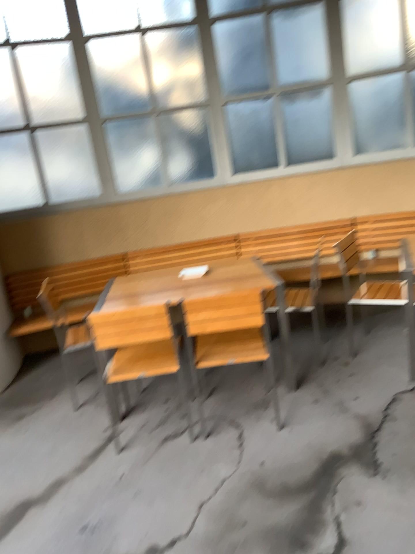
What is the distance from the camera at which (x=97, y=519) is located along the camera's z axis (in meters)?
2.13

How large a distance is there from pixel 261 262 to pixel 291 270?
336mm

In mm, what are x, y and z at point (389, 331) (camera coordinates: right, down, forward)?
(1463, 482, 3678)

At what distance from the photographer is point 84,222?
4.24 meters

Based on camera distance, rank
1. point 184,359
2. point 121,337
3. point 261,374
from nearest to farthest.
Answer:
point 121,337, point 184,359, point 261,374

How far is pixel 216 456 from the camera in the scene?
245cm

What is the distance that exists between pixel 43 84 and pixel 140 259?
1.77 m

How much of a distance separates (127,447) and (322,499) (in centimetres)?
114

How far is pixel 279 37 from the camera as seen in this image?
4125 mm

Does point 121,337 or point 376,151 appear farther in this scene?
point 376,151

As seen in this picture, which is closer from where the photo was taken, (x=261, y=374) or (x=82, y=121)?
(x=261, y=374)

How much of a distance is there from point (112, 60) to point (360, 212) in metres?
2.66

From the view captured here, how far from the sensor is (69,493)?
7.68 ft

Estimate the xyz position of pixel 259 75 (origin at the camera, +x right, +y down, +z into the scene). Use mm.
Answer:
(488, -1799, 4234)

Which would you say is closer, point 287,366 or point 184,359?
point 184,359

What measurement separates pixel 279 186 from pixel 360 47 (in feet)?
4.53

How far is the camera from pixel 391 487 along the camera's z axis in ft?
6.77

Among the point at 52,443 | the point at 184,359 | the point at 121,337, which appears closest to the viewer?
the point at 121,337

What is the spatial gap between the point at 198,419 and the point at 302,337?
133 centimetres

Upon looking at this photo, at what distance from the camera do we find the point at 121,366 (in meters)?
2.67

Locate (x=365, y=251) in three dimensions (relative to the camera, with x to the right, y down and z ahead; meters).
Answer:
(1.46, -0.18, 4.21)

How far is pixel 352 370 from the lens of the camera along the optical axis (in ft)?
10.4

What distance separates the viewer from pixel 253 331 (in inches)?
108
